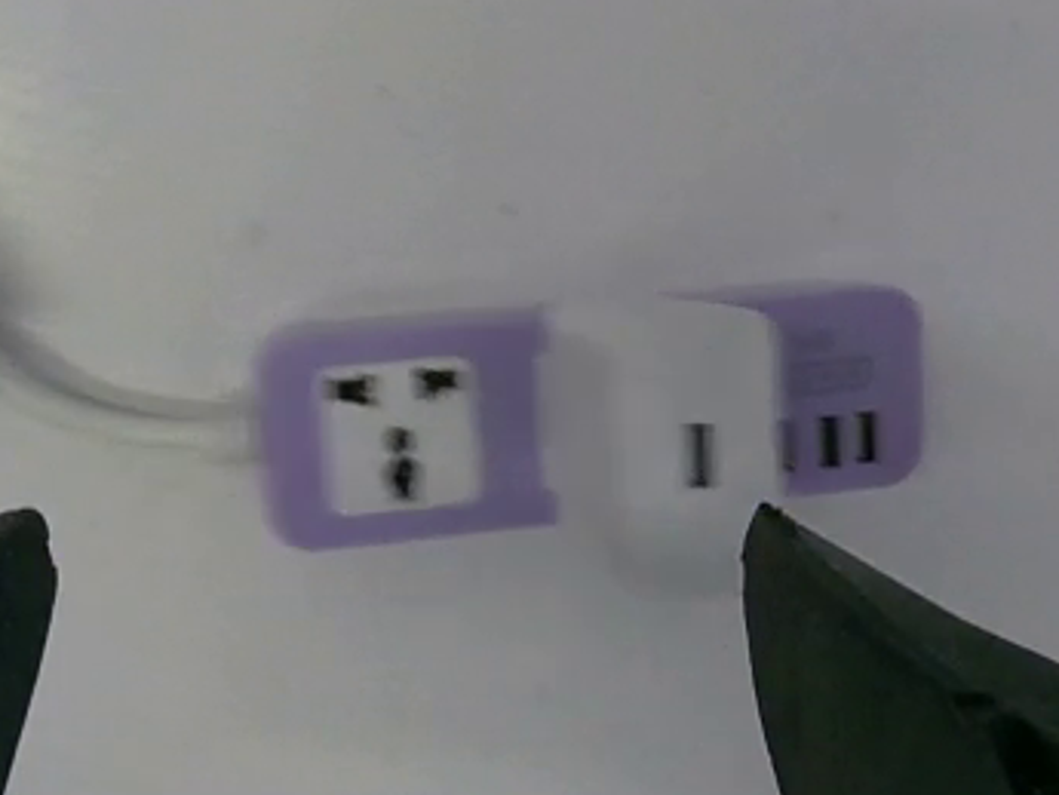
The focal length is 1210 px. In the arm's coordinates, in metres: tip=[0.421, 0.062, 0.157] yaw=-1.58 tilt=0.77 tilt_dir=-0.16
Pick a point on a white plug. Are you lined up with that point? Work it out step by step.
White plug: pixel (664, 385)
Where the gripper would land if lowered vertically: (339, 415)
Offset right in the picture ≈ 0.055 m
Offset up in the picture ≈ 0.013 m
Picture right, in the arm's axes = (cos(yaw), sin(yaw)) = (cos(-1.58), sin(-1.58)) = (-0.009, -1.000)
Picture up, in the arm's axes = (-sin(yaw), cos(yaw)) = (1.000, -0.009)
Move = offset right · picture right + offset up · picture up = 0.055 · (-0.009, -1.000) + 0.013 · (1.000, -0.009) = (0.013, -0.055) m
Target = tip + move = (0.421, 0.062) + (0.013, -0.055) = (0.434, 0.007) m
Length of the move = √(0.013² + (-0.055)²) = 0.057 m
Lined up (within 0.02 m)? 0.057 ≥ 0.02, so no
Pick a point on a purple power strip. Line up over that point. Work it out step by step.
Purple power strip: pixel (848, 339)
Where the gripper would land if lowered vertically: (339, 415)
Offset right in the picture ≈ 0.120 m
Offset up in the picture ≈ 0.015 m
Picture right, in the arm's axes = (cos(yaw), sin(yaw)) = (cos(-1.58), sin(-1.58)) = (-0.009, -1.000)
Picture up, in the arm's axes = (-sin(yaw), cos(yaw)) = (1.000, -0.009)
Move = offset right · picture right + offset up · picture up = 0.120 · (-0.009, -1.000) + 0.015 · (1.000, -0.009) = (0.014, -0.120) m
Target = tip + move = (0.421, 0.062) + (0.014, -0.120) = (0.435, -0.058) m
Length of the move = √(0.014² + (-0.120)²) = 0.121 m
Lined up already (within 0.02 m)? 0.121 ≥ 0.02, so no
